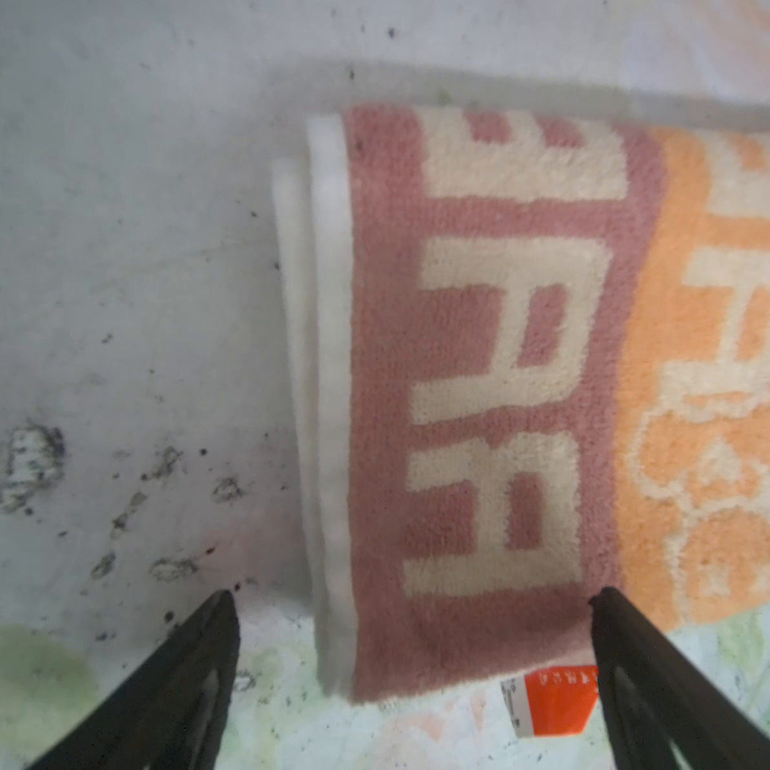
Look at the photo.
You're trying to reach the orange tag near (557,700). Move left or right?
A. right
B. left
A
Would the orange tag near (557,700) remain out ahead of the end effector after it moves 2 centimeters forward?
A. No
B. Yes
A
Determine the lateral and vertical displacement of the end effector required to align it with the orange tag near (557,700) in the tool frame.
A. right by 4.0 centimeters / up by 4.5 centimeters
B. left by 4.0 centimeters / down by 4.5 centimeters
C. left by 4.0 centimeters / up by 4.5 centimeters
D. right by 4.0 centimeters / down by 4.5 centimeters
D
